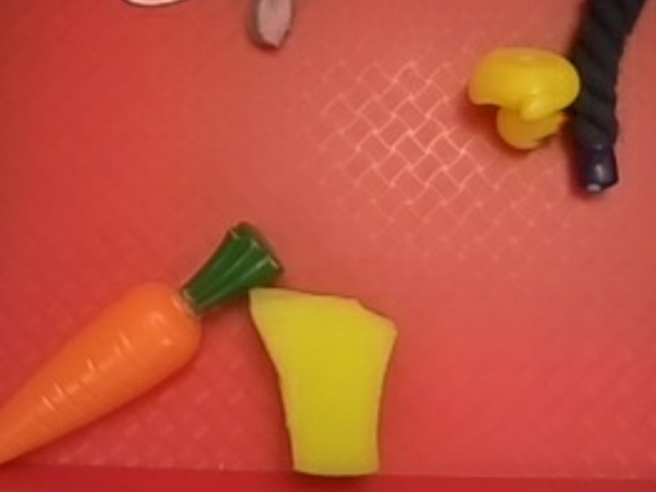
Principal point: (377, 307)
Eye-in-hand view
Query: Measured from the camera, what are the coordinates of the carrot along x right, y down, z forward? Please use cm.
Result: (-9.1, 1.5, 26.0)
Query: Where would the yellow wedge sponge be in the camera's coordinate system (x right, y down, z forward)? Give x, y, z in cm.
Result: (-1.8, 2.3, 25.6)
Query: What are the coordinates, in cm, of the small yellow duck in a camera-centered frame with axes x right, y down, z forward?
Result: (5.0, -7.2, 27.5)
